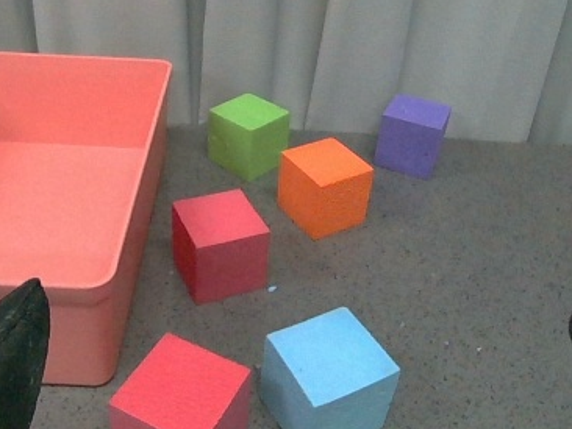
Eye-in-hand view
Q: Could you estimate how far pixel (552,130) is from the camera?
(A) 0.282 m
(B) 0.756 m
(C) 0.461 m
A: (B)
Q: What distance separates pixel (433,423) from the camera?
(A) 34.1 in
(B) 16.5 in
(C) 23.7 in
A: (B)
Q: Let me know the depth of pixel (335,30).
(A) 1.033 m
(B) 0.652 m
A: (B)
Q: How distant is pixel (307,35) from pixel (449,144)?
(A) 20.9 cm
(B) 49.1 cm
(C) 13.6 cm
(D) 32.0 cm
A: (A)
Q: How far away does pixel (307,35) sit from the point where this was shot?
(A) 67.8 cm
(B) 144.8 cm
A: (A)
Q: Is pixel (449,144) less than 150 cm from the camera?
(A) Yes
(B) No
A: (A)
